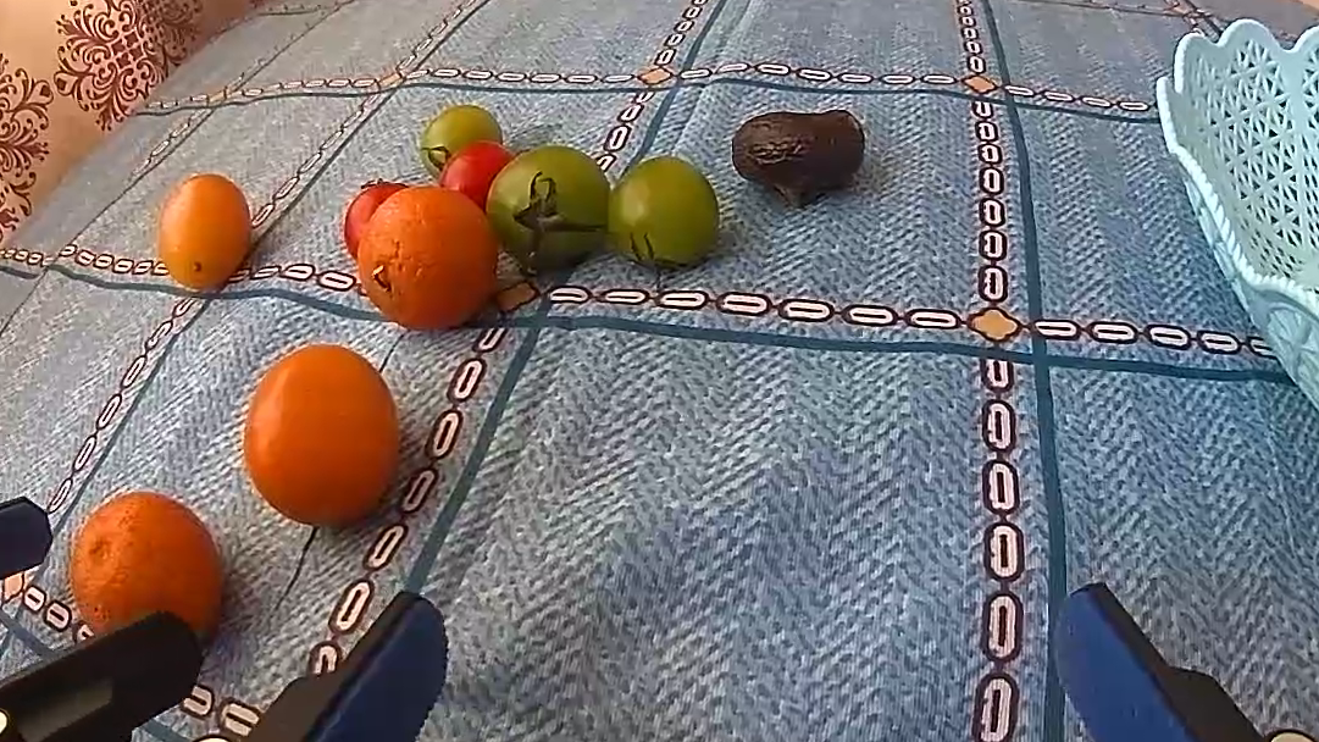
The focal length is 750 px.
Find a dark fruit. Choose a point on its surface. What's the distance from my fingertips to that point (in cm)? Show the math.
Where the fingertips would meet: pixel (754, 589), depth ≈ 12.9 cm
Dark fruit: pixel (801, 156), depth ≈ 20.3 cm
Forward = object depth − fingertip depth = 20.3 − 12.9 = 7.4 cm
Right of the fingertips ≈ 1.4 cm
Down from the fingertips ≈ -9.9 cm
Distance = √(forward² + right² + down²) = √(7.4² + 1.4² + (-9.9)²) = 12.4 cm
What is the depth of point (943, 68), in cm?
27.2
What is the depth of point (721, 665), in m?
0.131
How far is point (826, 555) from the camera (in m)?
0.145
